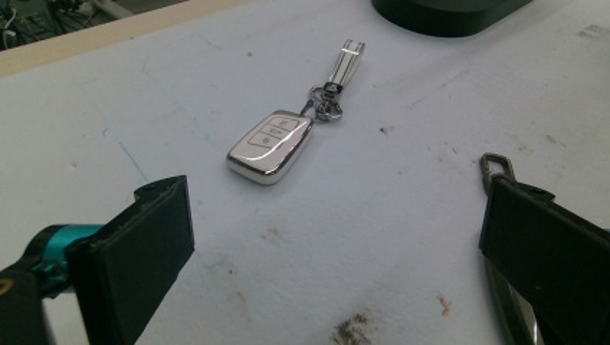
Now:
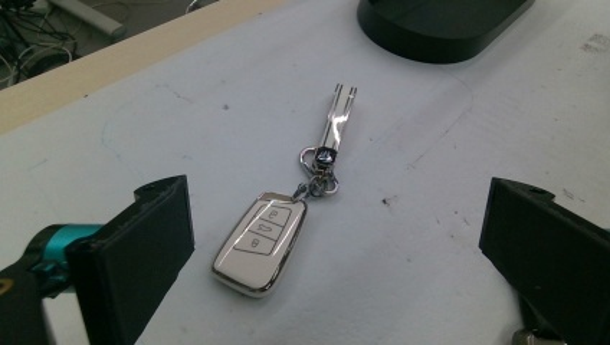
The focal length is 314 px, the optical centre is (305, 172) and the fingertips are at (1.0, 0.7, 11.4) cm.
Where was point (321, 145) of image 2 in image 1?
[329, 81]
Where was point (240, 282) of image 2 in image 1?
[250, 165]
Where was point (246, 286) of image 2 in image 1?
[254, 169]
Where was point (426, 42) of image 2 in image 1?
[430, 14]
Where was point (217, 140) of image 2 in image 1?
[240, 76]
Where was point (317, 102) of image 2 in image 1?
[328, 56]
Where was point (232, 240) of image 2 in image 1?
[247, 138]
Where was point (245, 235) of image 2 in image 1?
[258, 135]
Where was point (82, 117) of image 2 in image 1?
[128, 53]
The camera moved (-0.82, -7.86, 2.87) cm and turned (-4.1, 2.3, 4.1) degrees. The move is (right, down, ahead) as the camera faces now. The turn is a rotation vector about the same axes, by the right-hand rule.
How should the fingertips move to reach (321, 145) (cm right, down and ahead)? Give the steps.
In image 1: (329, 81)
Lens distortion: small
Corrected for the turn = (329, 81) rotated by (4.1, -2.3, -4.1) degrees = (309, 55)
Shift in y = 55 - 145 = -90 px
Pixels from centre = 55 - 172 = -117 px
Depth = (focal length * move down - pixels from centre * move ahead) / shift = (314 * (-7.86) - (-117) * 2.87) / (-90) = (-2468.04 - (-335.79)) / (-90) = -2132.25 / (-90) = 23.7 cm
Right of the camera = (x - centre x) * depth / focal length = (321 - 305) * 23.7 / 314 = 1.2 cm
Down from the camera = (y - centre y) * depth / focal length = (145 - 172) * 23.7 / 314 = -2.0 cm
From the fingertips = (right, down, depth) - fingertips = (1.2, -2.0, 23.7) - (1.0, 0.7, 11.4) = (0.2, -2.7, 12.3) cm
Between the fingers? no
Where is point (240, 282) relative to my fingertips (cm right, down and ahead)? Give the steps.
In image 1: (250, 165)
Lens distortion: small
Corrected for the turn = (250, 165) rotated by (4.1, -2.3, -4.1) degrees = (236, 147)
Shift in y = 147 - 282 = -135 px
Pixels from centre = 147 - 172 = -25 px
Depth = (focal length * move down - pixels from centre * move ahead) / shift = (314 * (-7.86) - (-25) * 2.87) / (-135) = (-2468.04 - (-71.75)) / (-135) = -2396.29 / (-135) = 17.8 cm
Right of the camera = (x - centre x) * depth / focal length = (240 - 305) * 17.8 / 314 = -3.7 cm
Down from the camera = (y - centre y) * depth / focal length = (282 - 172) * 17.8 / 314 = 6.2 cm
From the fingertips = (right, down, depth) - fingertips = (-3.7, 6.2, 17.8) - (1.0, 0.7, 11.4) = (-4.7, 5.5, 6.4) cm
Between the fingers? no
